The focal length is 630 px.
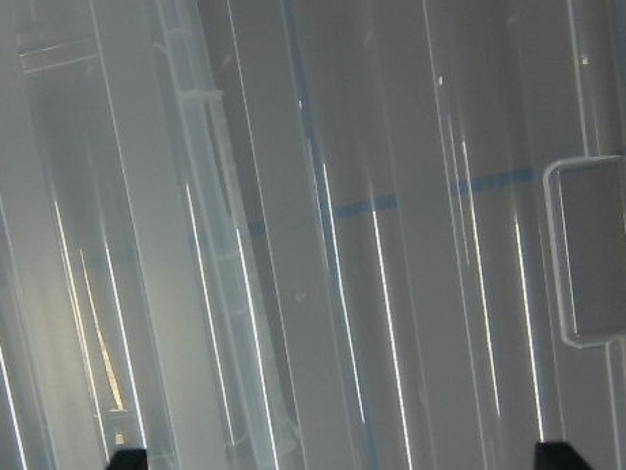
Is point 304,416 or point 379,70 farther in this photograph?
point 304,416

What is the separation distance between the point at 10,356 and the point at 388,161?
0.319 meters

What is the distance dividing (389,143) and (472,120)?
62 mm

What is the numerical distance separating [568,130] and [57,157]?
14.55 inches

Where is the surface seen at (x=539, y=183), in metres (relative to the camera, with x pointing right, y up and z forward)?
(0.165, 0.038, 0.469)

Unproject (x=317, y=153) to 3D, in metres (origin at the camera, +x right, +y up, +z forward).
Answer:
(0.003, 0.060, 0.463)

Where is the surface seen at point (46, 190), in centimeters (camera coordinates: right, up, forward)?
(-19.4, 3.3, 45.5)

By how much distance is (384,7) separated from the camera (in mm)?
451

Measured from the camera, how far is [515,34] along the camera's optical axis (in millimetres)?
455

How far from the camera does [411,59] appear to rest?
0.456m

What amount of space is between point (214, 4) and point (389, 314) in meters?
0.259

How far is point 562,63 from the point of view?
45.8cm

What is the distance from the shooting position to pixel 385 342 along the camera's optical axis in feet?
1.579

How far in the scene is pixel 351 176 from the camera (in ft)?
1.526

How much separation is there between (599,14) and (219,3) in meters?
0.269

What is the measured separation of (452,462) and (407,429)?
44mm

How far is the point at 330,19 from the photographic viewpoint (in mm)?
451

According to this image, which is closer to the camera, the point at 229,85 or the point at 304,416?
the point at 229,85

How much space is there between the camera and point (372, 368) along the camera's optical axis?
484mm

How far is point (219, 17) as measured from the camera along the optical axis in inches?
17.66
